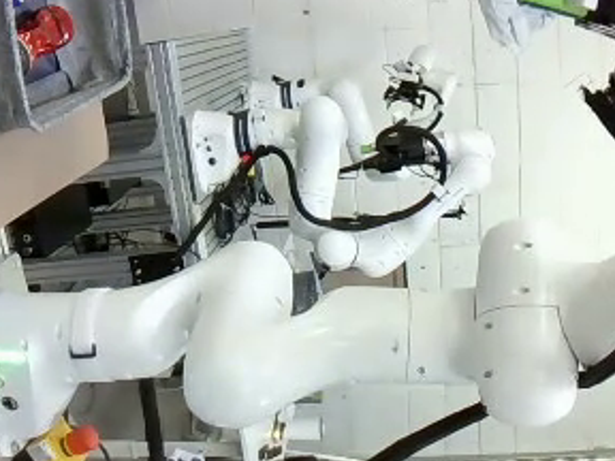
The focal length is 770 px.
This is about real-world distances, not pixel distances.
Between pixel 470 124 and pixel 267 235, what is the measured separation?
1450mm

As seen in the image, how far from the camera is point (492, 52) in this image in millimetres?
3485

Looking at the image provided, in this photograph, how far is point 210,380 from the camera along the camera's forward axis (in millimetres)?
800

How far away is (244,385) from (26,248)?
157.5 cm

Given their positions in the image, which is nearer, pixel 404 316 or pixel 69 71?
pixel 404 316

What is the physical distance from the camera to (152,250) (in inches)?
83.38

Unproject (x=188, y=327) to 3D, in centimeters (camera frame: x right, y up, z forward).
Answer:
(-13.3, -10.8, 86.1)

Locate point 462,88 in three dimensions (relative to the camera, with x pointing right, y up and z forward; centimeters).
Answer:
(71.8, 67.2, 354.2)

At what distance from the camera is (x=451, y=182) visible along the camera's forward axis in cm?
188.4

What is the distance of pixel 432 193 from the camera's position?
191.7cm

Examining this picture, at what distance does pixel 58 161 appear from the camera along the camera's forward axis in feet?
2.918

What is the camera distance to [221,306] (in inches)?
32.82

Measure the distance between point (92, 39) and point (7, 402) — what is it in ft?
1.496

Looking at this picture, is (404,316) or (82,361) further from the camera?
(82,361)

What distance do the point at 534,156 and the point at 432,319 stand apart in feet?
9.802

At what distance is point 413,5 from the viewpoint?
3.479 m

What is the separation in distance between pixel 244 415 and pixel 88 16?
0.508 metres

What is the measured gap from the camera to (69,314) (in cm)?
86.9

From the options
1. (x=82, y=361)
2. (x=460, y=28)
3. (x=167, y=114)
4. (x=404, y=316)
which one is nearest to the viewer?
(x=404, y=316)

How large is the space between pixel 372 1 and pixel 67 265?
2.068m

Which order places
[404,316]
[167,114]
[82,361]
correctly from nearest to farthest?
[404,316] → [82,361] → [167,114]

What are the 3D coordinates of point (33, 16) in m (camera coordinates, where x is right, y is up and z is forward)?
(-0.283, 0.232, 0.762)

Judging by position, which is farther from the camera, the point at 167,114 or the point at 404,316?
the point at 167,114
